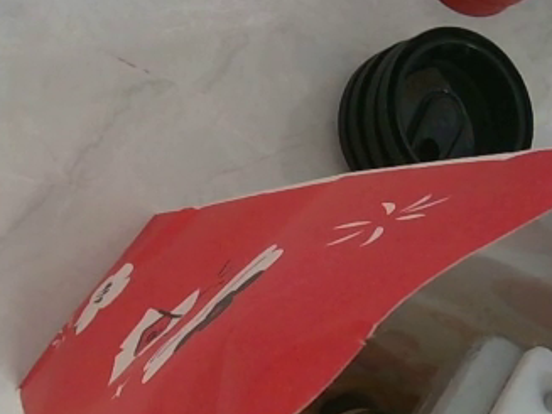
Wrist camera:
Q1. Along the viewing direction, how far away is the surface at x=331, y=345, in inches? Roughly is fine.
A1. Roughly 3 inches from the viewpoint.

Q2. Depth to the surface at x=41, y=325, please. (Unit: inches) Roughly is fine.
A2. I'd estimate 12 inches.

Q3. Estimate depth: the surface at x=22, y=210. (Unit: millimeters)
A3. It's roughly 307 millimeters from the lens.

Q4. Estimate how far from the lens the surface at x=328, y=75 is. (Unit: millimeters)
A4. 388 millimeters, roughly.

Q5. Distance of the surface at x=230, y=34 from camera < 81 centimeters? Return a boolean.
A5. True

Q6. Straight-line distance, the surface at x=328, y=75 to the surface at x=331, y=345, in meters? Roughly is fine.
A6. ~0.32 meters

